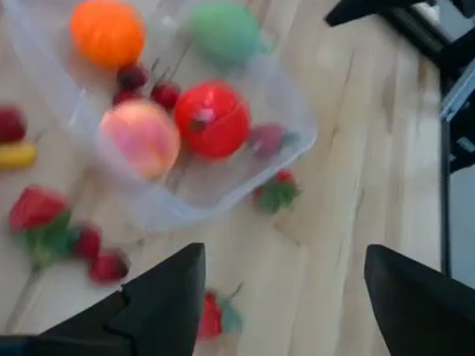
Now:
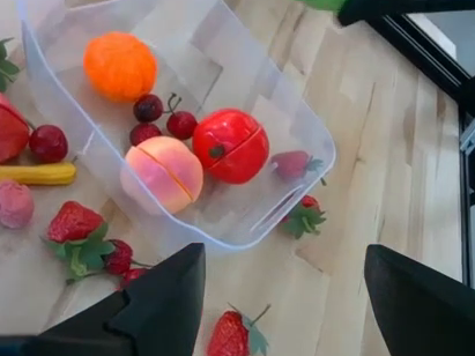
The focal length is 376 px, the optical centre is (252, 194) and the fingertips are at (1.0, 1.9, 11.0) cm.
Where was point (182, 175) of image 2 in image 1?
[158, 145]
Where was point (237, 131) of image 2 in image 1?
[219, 106]
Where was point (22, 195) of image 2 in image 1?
out of view
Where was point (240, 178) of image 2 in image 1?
[219, 153]
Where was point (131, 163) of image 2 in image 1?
[107, 132]
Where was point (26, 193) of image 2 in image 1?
out of view
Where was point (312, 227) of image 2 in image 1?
[289, 200]
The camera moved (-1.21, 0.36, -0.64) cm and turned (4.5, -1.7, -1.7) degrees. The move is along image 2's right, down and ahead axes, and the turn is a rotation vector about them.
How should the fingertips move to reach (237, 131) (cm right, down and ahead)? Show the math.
Match in image 1: (219, 106)
Lens distortion: small
Without the rotation = (219, 106) rotated by (-4.5, 1.7, 1.7) degrees = (233, 136)
Parallax in y = 136 - 131 = 5 px, too small to triangulate
Depth by eye ≈ 27.9 cm
Right of the camera = (x - centre x) × depth / focal length = (237 - 252) × 27.9 / 376 = -1.1 cm
Down from the camera = (y - centre y) × depth / focal length = (131 - 194) × 27.9 / 376 = -4.7 cm
From the fingertips = (right, down, depth) - fingertips = (-1.1, -4.7, 27.9) - (1.0, 1.9, 11.0) = (-2.1, -6.6, 16.9) cm
Between the fingers? no
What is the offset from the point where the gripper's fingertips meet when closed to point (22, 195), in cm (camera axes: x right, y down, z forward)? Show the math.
Match in image 1: out of view, so can't triangulate
Depth by eye ≈ 21.7 cm
Right of the camera ≈ -13.5 cm
Down from the camera ≈ 0.1 cm
From the fingertips = (right, down, depth) - fingertips = (-13.5, 0.1, 21.7) - (1.0, 1.9, 11.0) = (-14.5, -1.8, 10.7) cm
Between the fingers? no
